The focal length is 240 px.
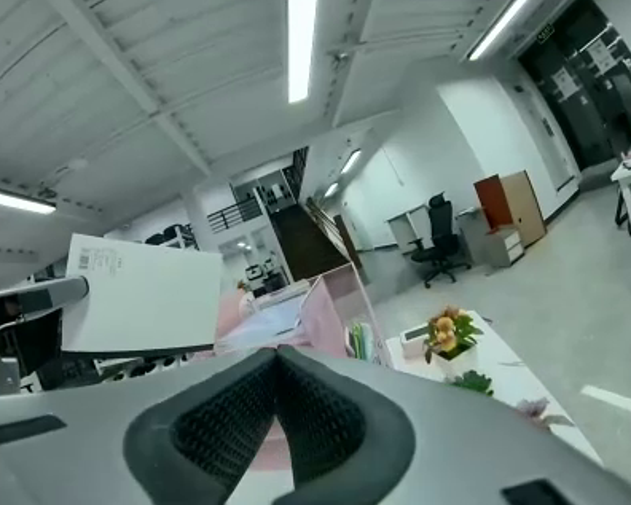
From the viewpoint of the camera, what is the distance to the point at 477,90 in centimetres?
271.2

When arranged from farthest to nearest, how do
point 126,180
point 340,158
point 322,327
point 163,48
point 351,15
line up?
point 340,158 → point 126,180 → point 351,15 → point 163,48 → point 322,327

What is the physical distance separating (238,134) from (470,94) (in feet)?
10.783

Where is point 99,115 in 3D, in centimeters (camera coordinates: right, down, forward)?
(-185.4, -117.3, 138.2)

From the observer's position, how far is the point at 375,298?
3.456 m

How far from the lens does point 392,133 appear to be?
12.473 ft

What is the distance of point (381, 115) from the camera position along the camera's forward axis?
3.475 metres

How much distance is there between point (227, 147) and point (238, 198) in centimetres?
153.1

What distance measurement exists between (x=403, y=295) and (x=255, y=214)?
9.767 ft

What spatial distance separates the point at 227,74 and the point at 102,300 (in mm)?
2365

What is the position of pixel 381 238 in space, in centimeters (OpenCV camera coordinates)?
(150.6, -31.2, 544.1)

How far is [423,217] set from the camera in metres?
3.866

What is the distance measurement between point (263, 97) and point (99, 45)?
70.65 inches

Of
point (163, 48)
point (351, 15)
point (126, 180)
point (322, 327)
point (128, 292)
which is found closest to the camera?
point (128, 292)

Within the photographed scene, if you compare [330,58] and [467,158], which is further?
[467,158]

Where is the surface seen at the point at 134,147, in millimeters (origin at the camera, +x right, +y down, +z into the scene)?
(-1982, -1146, 2046)

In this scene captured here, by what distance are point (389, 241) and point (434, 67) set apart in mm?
3470

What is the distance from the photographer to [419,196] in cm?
395.2

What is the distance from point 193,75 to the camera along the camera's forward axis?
158.1 centimetres

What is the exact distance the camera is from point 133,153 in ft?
7.007

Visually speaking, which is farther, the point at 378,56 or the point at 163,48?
the point at 378,56

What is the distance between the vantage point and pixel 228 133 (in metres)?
2.694
